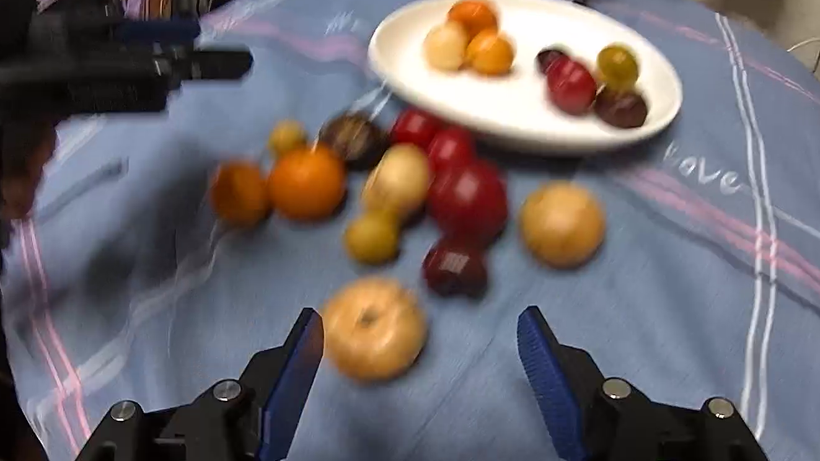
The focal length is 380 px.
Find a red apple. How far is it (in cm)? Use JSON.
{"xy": [468, 197], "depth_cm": 18.0}
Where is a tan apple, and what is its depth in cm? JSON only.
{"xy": [374, 329], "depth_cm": 14.4}
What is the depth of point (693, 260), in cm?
17.9
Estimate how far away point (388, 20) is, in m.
0.304
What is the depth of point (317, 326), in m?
0.113
